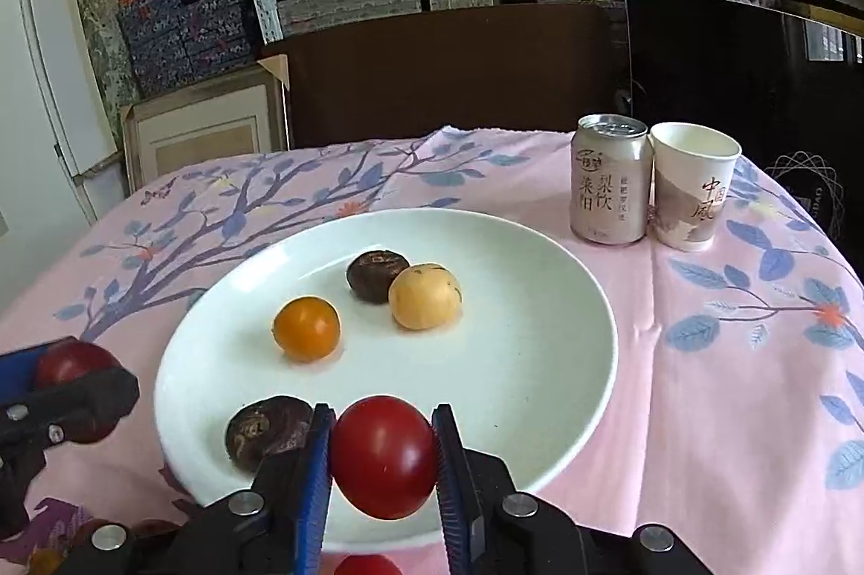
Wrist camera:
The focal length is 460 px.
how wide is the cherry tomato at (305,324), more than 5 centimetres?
No.
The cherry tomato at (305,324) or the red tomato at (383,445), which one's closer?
The red tomato.
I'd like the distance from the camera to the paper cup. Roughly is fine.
Around 25 centimetres.
